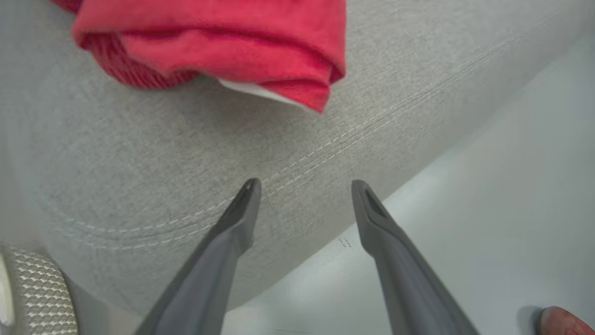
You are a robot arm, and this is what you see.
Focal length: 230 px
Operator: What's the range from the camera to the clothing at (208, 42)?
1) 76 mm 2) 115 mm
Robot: 1)
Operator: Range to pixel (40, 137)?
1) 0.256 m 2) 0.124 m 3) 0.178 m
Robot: 2)
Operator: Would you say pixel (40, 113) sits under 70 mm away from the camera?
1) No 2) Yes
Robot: 1)
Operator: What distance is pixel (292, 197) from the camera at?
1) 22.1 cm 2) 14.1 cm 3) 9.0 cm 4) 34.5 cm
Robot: 2)
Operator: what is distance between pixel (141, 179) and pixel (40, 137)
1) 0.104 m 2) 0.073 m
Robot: 2)
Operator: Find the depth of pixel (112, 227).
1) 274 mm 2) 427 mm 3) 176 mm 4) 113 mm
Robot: 4)
